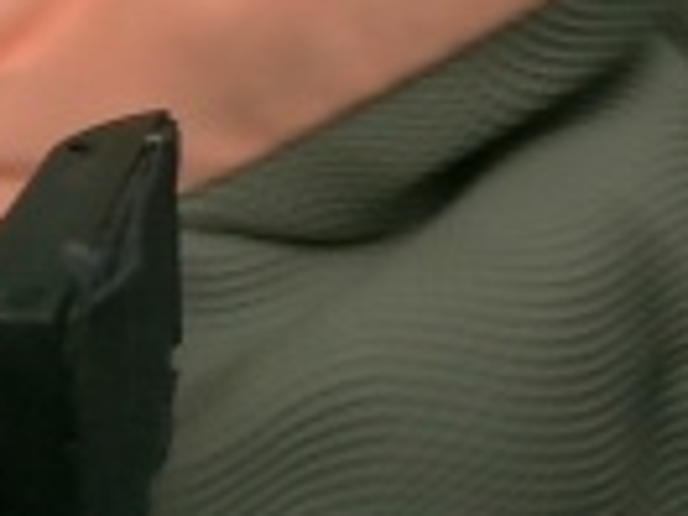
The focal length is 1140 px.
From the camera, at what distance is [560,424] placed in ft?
0.31

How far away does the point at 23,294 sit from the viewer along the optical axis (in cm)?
7.2

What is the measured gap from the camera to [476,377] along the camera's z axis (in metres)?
0.10

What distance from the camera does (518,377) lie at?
95 millimetres

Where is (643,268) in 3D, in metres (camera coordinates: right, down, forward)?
(0.027, 0.001, 0.101)

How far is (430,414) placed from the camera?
9.5cm

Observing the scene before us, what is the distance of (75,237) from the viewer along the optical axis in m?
0.08

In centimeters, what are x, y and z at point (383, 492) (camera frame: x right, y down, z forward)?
(0.3, 1.9, 9.5)

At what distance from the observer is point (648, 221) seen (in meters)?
0.10

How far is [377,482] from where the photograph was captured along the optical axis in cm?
9.5
